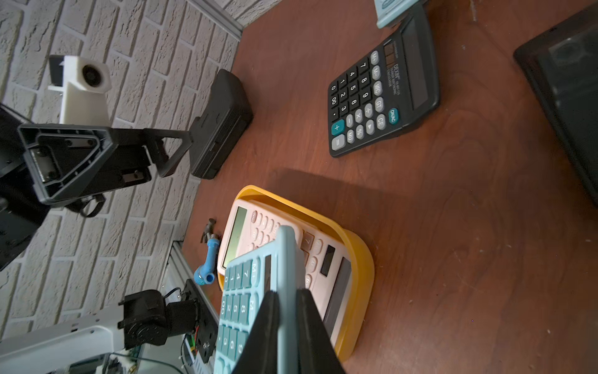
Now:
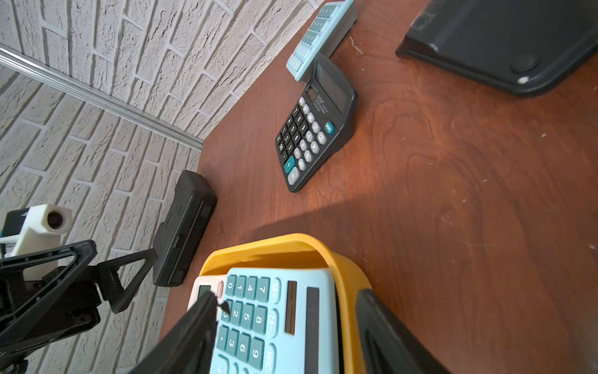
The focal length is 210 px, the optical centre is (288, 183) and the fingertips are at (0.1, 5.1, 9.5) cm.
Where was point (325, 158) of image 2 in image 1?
[376, 141]
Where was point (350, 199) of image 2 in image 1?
[385, 192]
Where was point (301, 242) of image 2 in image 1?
[328, 225]
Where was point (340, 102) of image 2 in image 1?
[417, 95]
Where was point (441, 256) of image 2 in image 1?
[438, 277]
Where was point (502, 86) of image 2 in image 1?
[585, 183]
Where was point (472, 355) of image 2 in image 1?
[423, 340]
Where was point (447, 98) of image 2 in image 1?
[530, 149]
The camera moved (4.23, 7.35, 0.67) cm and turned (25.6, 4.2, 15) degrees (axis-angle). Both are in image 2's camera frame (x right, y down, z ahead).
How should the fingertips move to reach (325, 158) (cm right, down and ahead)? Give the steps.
Same point in image 1: (376, 141)
Lens distortion: small
With the camera's turn undone = (376, 141) rotated by (-25.6, -4.2, -15) degrees = (356, 216)
Parallax in y = 216 − 158 = 58 px
Pixels from centre = 216 − 183 = 33 px
Depth = (focal length × move down − pixels from centre × move ahead) ÷ parallax = (210 × 7.35 − 33 × 0.67) ÷ 58 = (1543.5 − 22.11) ÷ 58 = 1521.39 ÷ 58 = 26.2 cm
Right of the camera ≈ 4.6 cm
Down from the camera ≈ -2.9 cm
Offset = (right, down, depth) − fingertips = (4.6, -2.9, 26.2) − (0.1, 5.1, 9.5) = (4.5, -8.0, 16.7) cm
Would closing now pinch that exact spot? no
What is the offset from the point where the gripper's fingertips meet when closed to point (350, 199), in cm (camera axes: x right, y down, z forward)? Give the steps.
Same point in image 1: (385, 192)
Lens distortion: small
With the camera's turn undone = (385, 192) rotated by (-25.6, -4.2, -15) degrees = (387, 265)
Parallax in y = 265 − 199 = 66 px
Pixels from centre = 265 − 183 = 82 px
Depth = (focal length × move down − pixels from centre × move ahead) ÷ parallax = (210 × 7.35 − 82 × 0.67) ÷ 66 = (1543.5 − 54.94) ÷ 66 = 1488.56 ÷ 66 = 22.6 cm
Right of the camera = (x − centre x) × depth ÷ focal length = (350 − 288) × 22.6 ÷ 210 = 6.7 cm
Down from the camera = (y − centre y) × depth ÷ focal length = (199 − 183) × 22.6 ÷ 210 = 1.7 cm
Offset = (right, down, depth) − fingertips = (6.7, 1.7, 22.6) − (0.1, 5.1, 9.5) = (6.6, -3.4, 13.1) cm
Would closing now pinch that exact spot? no
